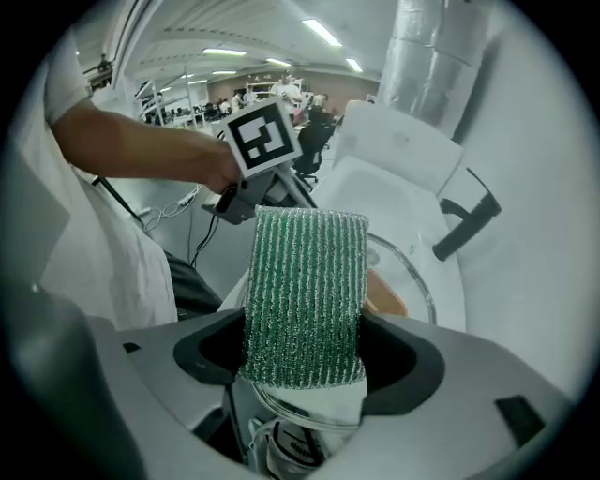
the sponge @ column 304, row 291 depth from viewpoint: 8 centimeters
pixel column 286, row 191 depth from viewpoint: 16 centimeters
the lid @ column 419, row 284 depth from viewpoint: 22 centimeters
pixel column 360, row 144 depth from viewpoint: 52 centimeters
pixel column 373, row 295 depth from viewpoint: 12 centimeters
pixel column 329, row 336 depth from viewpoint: 7 centimeters
